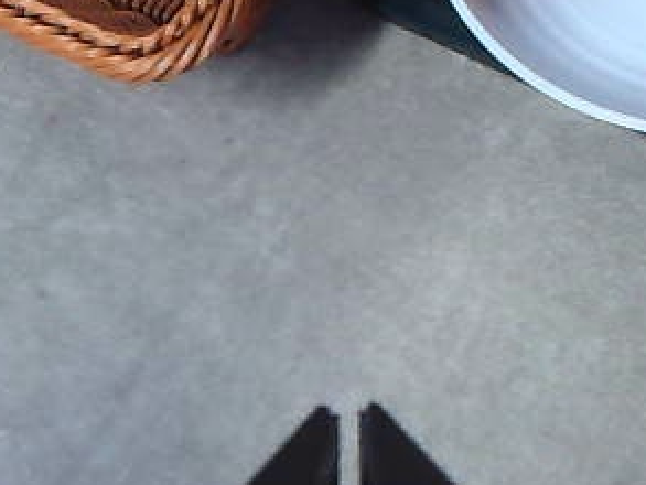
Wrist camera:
Would the spot at (490, 289) be more than 400 millimetres from the camera in this shot? Yes or no?
no
Let me check the distance from the spot at (490, 289) to the spot at (611, 426). (Unit: millimetres) Roughly is fine. Reply in plain English.
52 millimetres
What's the distance to the spot at (369, 142) from the camera position, in millimetres? Roughly is fine. Reply in plain English.
Roughly 327 millimetres.
How far into the scene is the spot at (611, 426), counting from the camera, in millimetres? Roughly is fine. Reply in plain English.
Estimated at 276 millimetres.
Camera distance of the spot at (62, 153), in millimetres? Roughly is fine. Reply in plain English.
Somewhere near 376 millimetres.
Checking: how far is the spot at (369, 142) from the spot at (642, 201), in millimetres? Roughly is fine. Reply in plain English.
Roughly 90 millimetres in a straight line.
i need the depth for the spot at (148, 283)
(Unit: millimetres) Roughly is fine. Reply in plain English.
Its depth is about 345 millimetres.
